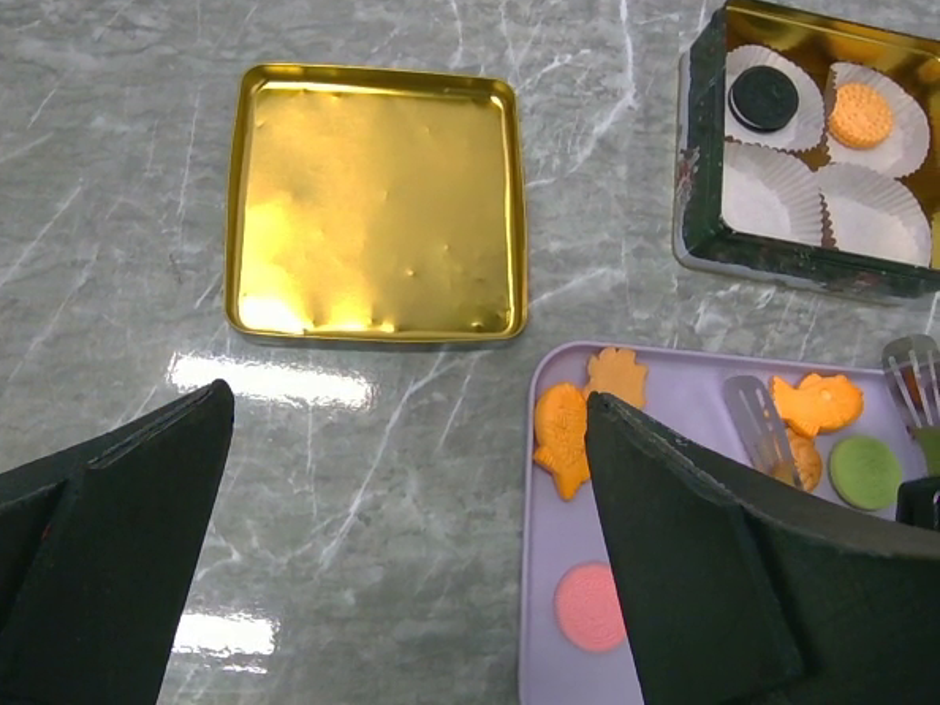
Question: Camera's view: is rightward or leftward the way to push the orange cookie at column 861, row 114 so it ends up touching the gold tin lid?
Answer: Leftward.

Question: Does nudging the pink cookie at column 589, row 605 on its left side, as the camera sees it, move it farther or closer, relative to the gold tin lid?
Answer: Farther.

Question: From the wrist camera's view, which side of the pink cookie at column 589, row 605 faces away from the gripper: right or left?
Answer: Right.

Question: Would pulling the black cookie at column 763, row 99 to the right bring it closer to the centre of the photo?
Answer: No.

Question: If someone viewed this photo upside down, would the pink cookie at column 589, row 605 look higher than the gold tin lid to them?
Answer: Yes.

